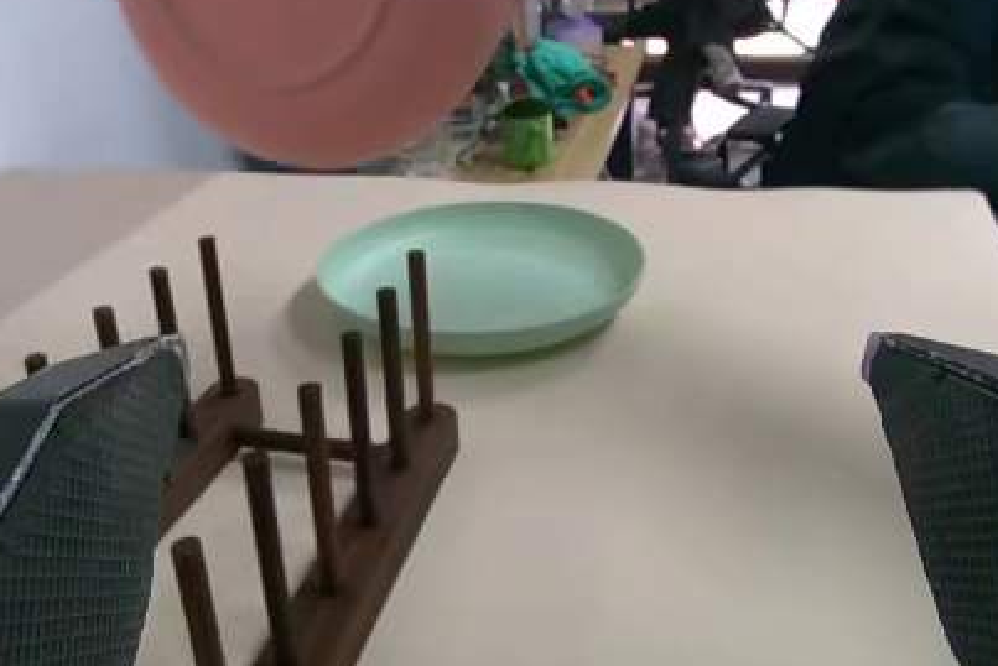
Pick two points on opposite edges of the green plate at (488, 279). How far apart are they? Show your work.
Real span ≈ 18.1 cm
Edges: (318, 279), (640, 279)
Span in pixels = 640 - 318 = 322 px
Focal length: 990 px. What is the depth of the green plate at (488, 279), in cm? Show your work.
Distance from the camera = focal length · real span / span in pixels = 990 · 18.1 / 322 = 55.6 cm
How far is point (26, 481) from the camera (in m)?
0.070
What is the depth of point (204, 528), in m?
0.382
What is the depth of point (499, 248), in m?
0.613
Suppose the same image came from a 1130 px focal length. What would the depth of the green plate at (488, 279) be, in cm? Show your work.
Distance from the camera = focal length · real span / span in pixels = 1130 · 18.1 / 322 = 63.5 cm
